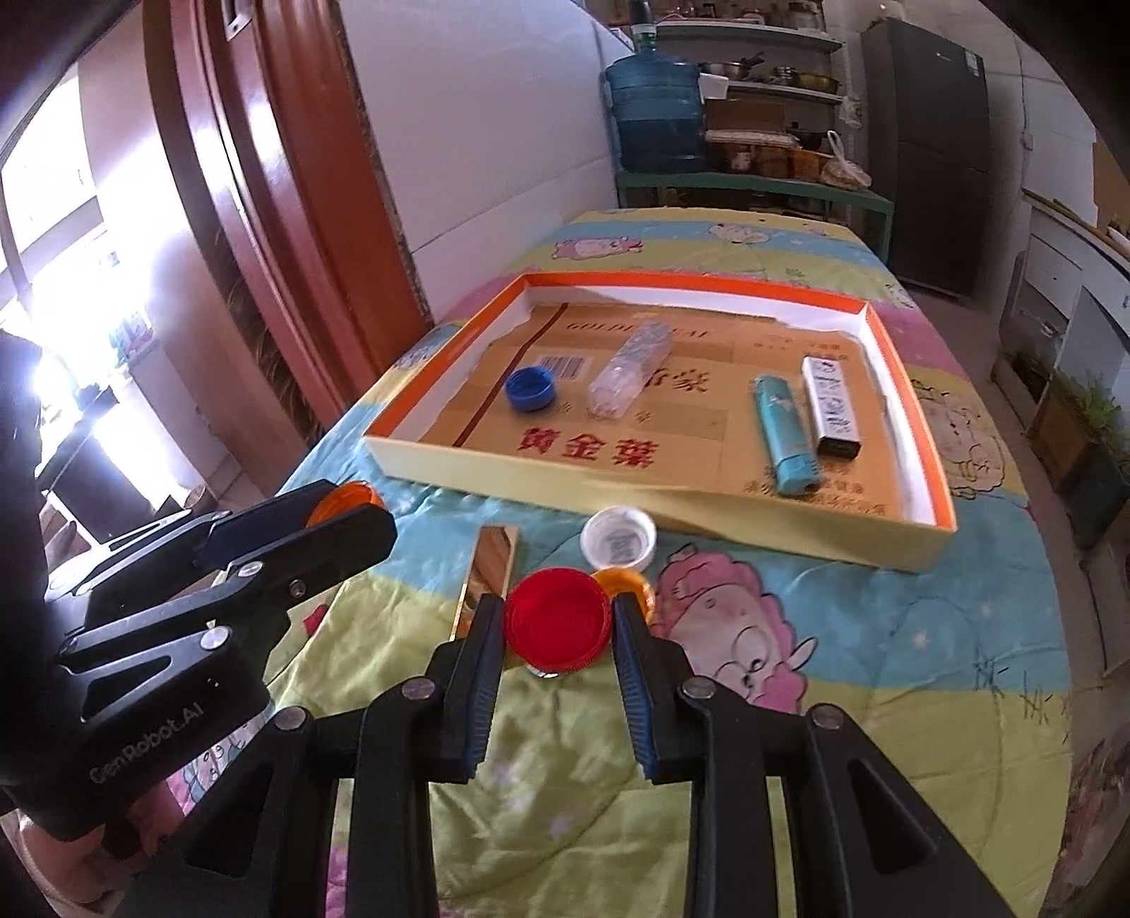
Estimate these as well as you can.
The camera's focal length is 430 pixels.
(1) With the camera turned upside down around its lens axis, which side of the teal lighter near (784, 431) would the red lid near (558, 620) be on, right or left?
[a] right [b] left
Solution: [a]
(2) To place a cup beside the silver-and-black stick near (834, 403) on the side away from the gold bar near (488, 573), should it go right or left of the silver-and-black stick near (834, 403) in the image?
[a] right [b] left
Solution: [a]
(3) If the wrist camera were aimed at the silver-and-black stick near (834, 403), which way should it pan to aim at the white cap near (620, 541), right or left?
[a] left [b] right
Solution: [a]
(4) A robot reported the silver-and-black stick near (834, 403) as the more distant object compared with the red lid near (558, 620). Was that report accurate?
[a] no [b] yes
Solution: [b]
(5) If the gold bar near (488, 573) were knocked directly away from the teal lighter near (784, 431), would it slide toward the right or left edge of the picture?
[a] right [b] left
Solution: [b]
